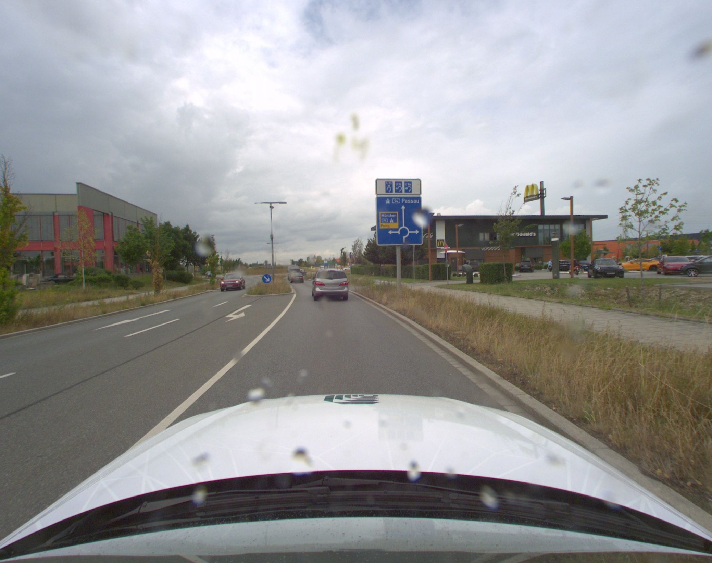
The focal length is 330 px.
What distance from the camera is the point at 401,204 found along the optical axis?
17.7 meters

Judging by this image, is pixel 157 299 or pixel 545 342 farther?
pixel 157 299

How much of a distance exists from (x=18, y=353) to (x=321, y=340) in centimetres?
643

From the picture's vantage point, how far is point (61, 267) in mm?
41779

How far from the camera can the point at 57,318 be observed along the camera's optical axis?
1153cm

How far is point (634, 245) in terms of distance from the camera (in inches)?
531

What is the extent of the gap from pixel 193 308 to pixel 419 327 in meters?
11.1

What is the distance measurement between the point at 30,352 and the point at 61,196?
1881 inches

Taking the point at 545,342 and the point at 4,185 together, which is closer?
the point at 545,342

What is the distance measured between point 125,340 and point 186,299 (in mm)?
15022

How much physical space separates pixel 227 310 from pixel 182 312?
6.98 feet

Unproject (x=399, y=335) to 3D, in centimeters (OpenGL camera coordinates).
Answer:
(97, -121, -771)

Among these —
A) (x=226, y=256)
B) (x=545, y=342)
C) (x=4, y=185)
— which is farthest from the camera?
(x=226, y=256)

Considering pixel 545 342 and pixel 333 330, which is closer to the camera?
pixel 545 342

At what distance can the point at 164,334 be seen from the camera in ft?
27.8

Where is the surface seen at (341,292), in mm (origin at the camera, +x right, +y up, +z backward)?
(-700, -518, -15787)

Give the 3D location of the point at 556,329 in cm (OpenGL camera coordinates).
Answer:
(379, -90, -646)

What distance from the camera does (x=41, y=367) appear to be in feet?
18.7

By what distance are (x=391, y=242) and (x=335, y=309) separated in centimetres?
620

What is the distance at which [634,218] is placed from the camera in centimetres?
1331

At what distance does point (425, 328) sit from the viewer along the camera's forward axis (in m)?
7.91

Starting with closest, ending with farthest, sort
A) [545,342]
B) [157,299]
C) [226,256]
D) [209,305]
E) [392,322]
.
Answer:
[545,342], [392,322], [209,305], [157,299], [226,256]

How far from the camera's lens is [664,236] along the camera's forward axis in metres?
12.9
